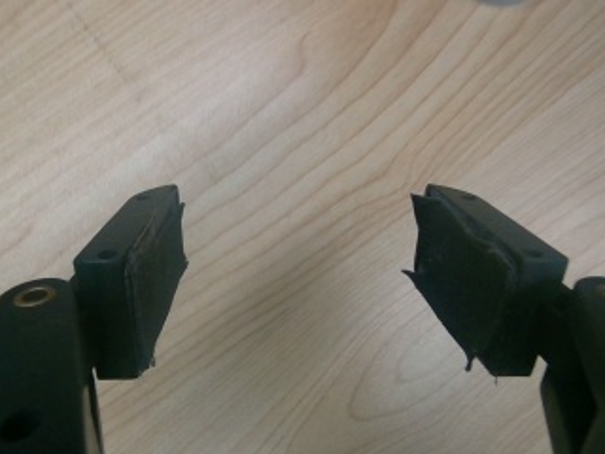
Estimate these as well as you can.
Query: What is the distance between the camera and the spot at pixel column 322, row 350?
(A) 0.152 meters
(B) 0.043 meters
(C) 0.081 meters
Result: (A) 0.152 meters
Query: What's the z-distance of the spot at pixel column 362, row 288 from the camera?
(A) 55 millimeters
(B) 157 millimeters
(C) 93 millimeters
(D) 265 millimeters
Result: (B) 157 millimeters
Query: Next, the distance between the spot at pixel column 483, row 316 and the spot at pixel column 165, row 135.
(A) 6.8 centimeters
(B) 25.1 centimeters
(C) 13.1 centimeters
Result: (C) 13.1 centimeters
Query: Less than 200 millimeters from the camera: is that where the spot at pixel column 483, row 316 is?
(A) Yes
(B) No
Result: (A) Yes
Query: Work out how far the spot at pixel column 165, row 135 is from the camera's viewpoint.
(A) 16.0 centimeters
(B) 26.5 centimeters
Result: (A) 16.0 centimeters
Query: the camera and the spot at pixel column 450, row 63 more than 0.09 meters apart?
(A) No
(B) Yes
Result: (B) Yes
